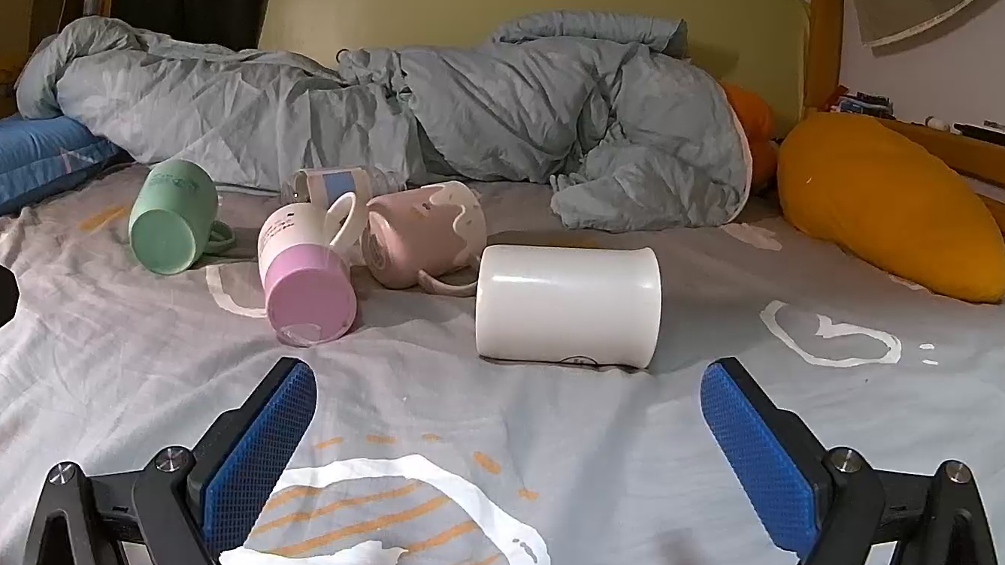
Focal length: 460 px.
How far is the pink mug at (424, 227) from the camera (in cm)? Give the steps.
Real span ~ 8.8 cm
Edges: (418, 284), (430, 185)
Span in the image = sqrt((430 - 418)**2 + (284 - 185)**2) = 100 px
Depth = focal length * real span / span in the image = 460 * 8.8 / 100 = 40.5 cm
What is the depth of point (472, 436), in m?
0.216
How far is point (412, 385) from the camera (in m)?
0.255
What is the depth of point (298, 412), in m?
0.091
